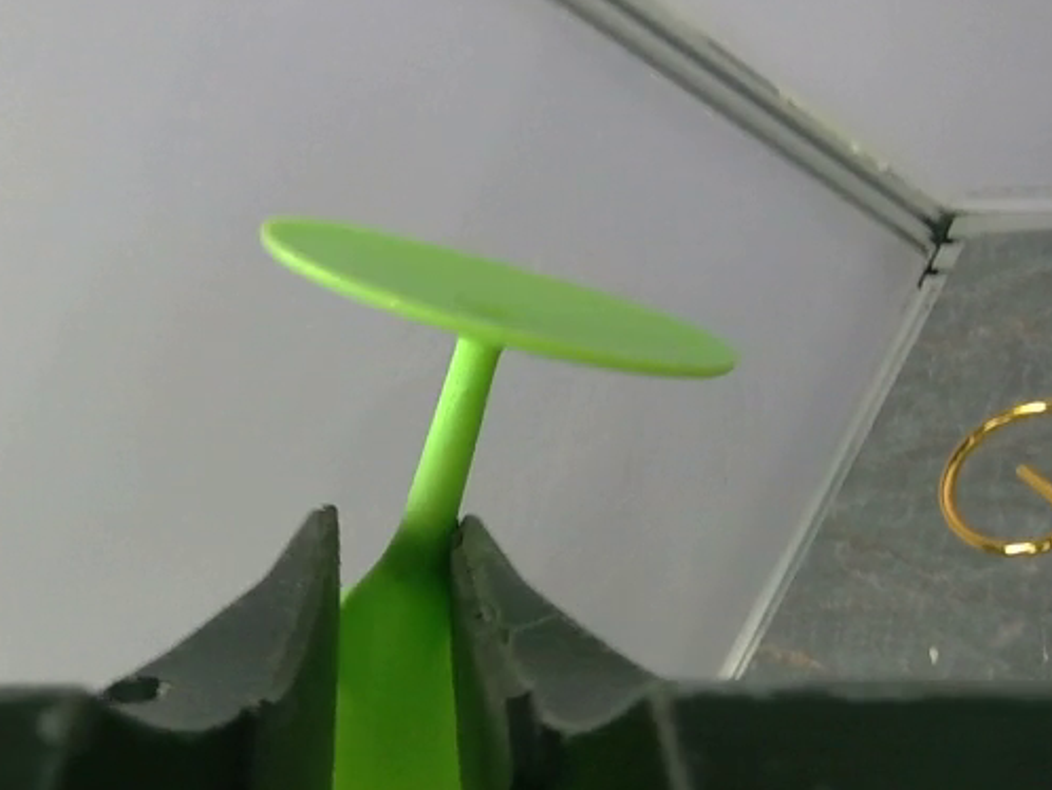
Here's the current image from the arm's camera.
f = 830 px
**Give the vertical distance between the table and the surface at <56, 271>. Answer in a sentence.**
The surface at <56, 271> is 0.642 m above the table.

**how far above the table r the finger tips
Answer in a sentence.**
The fingertips are 0.483 m off the table.

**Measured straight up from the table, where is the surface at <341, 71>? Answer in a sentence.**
The surface at <341, 71> is 0.519 m above the table.

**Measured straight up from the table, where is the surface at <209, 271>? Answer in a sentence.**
The surface at <209, 271> is 0.546 m above the table.

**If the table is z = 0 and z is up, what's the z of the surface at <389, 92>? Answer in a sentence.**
The surface at <389, 92> is 0.481 m above the table.

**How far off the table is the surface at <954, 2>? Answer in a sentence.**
Relative to the table, the height of the surface at <954, 2> is 0.223 m.

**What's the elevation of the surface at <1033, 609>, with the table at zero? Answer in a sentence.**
Relative to the table, the height of the surface at <1033, 609> is 0.000 m.

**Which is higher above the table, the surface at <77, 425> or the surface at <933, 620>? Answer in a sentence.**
Of the surface at <77, 425> and the surface at <933, 620>, the surface at <77, 425> is higher.

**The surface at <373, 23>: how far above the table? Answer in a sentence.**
The surface at <373, 23> is 0.513 m above the table.

